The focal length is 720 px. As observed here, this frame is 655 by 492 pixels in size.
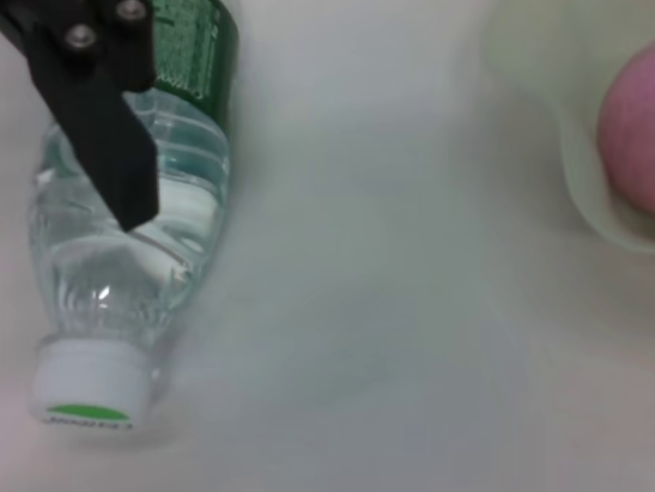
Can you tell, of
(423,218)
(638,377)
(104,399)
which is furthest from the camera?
(423,218)

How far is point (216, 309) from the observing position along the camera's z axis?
0.247m

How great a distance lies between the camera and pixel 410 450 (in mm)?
218

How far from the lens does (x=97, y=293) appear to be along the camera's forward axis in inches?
7.90

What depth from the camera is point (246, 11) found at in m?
0.326

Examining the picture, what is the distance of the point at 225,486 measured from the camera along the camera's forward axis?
21.5cm

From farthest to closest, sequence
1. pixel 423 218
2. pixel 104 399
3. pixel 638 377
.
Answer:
pixel 423 218 → pixel 638 377 → pixel 104 399

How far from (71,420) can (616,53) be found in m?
0.236

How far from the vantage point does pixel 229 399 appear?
0.230 metres

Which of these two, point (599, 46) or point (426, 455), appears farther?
point (599, 46)

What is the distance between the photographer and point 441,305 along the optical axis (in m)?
0.243

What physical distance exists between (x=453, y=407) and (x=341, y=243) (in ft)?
0.230

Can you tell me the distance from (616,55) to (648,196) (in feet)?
0.267

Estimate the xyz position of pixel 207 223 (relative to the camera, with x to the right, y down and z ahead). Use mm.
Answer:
(-38, -7, 228)

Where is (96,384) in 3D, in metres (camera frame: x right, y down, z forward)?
(-0.060, 0.036, 0.190)

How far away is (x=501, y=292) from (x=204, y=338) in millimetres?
101

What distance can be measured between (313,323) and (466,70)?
0.130m

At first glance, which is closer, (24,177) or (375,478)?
(375,478)

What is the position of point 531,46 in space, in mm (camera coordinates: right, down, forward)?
(67, -66, 241)

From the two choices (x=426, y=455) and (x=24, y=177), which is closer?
(x=426, y=455)

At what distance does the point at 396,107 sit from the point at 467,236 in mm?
66

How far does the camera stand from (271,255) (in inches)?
10.14

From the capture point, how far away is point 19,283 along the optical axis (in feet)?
0.846
